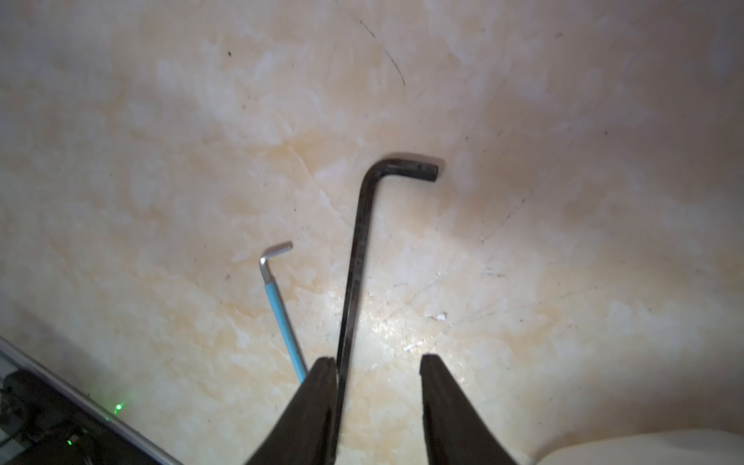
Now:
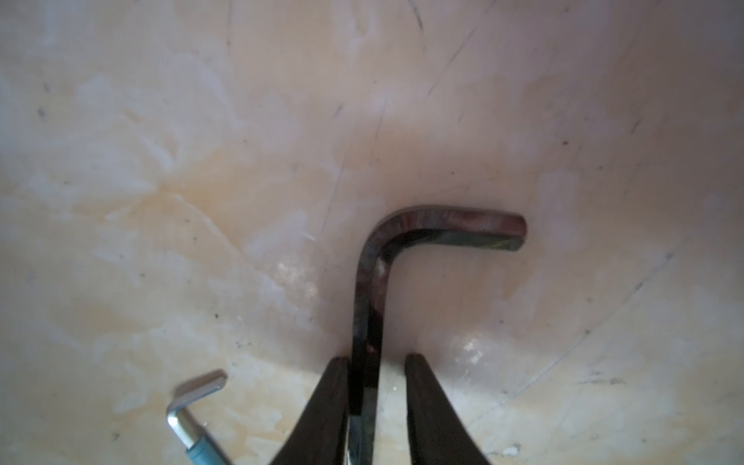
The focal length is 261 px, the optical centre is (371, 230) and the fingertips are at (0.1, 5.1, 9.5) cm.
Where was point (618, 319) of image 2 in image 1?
[499, 235]
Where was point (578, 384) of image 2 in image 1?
[479, 275]
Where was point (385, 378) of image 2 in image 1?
[373, 257]
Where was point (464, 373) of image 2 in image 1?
[416, 259]
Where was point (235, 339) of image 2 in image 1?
[301, 224]
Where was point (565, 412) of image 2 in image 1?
[472, 293]
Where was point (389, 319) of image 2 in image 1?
[377, 220]
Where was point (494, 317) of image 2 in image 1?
[433, 226]
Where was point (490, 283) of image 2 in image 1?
[431, 206]
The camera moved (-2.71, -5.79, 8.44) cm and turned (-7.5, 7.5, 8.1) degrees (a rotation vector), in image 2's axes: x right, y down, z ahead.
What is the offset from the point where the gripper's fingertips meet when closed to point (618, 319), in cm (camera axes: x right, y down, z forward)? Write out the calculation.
In image 1: (499, 235)
Lens distortion: small
Corrected for the turn = (499, 235) rotated by (7.5, -7.5, -8.1) degrees = (457, 186)
Shift in x = 457 - 618 = -161 px
Pixels from centre = 457 - 371 = 86 px
Depth = (focal length * move right - pixels from centre * move ahead) / shift = (261 * (-2.71) - 86 * 8.44) / (-161) = (-707.31 - 725.84) / (-161) = -1433.15 / (-161) = 8.9 cm
Right of the camera ≈ 8.4 cm
Down from the camera ≈ 2.8 cm
Offset = (right, down, depth) - fingertips = (8.4, 2.8, 8.9) - (0.1, 5.1, 9.5) = (8.3, -2.3, -0.6) cm
Between the fingers? no
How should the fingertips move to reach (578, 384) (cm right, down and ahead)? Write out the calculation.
In image 1: (479, 275)
Lens distortion: small
Corrected for the turn = (479, 275) rotated by (7.5, -7.5, -8.1) degrees = (443, 227)
Shift in y = 227 - 384 = -157 px
Pixels from centre = 227 - 230 = -3 px
Depth = (focal length * move down - pixels from centre * move ahead) / shift = (261 * (-5.79) - (-3) * 8.44) / (-157) = (-1511.19 - (-25.32)) / (-157) = -1485.87 / (-157) = 9.5 cm
Right of the camera ≈ 7.6 cm
Down from the camera ≈ 5.2 cm
Offset = (right, down, depth) - fingertips = (7.6, 5.2, 9.5) - (0.1, 5.1, 9.5) = (7.5, 0.1, 0.0) cm
Between the fingers? no
